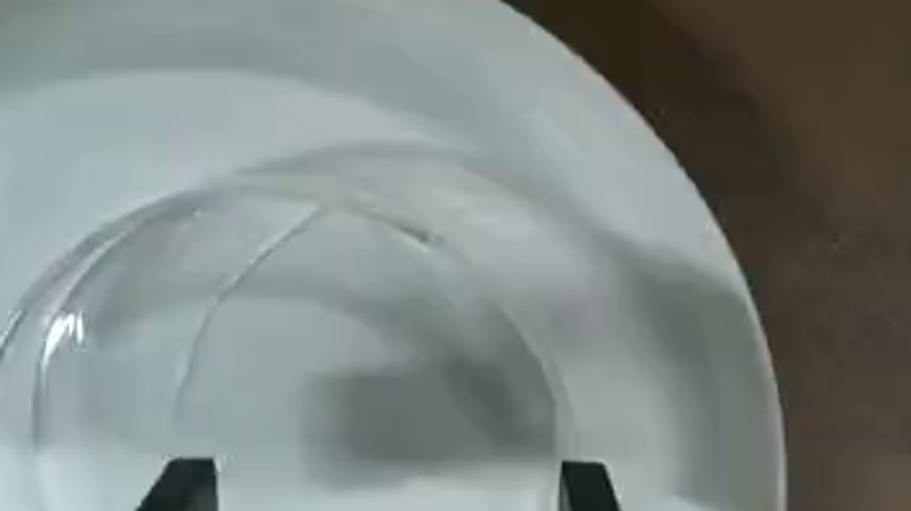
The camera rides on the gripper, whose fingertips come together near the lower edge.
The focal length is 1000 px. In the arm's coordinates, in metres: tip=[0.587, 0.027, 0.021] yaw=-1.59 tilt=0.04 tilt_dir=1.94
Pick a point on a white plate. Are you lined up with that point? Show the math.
White plate: pixel (75, 75)
Spot straight below the gripper: (402, 454)
Offset right in the image ~ -0.052 m
Offset up in the image ~ 0.067 m
Image right, in the arm's axes = (cos(yaw), sin(yaw)) = (cos(-1.59), sin(-1.59)) = (-0.019, -1.000)
Image up, in the arm's axes = (-sin(yaw), cos(yaw)) = (1.000, -0.019)
Move = offset right * image right + offset up * image up = -0.052 * (-0.019, -1.000) + 0.067 * (1.000, -0.019) = (0.068, 0.051) m
New position = tip + move = (0.587, 0.027) + (0.068, 0.051) = (0.655, 0.078) m
Distance to move = sqrt(0.068**2 + 0.051**2) = 0.085 m
Lined up (within 0.02 m)? 0.085 >= 0.02, so no
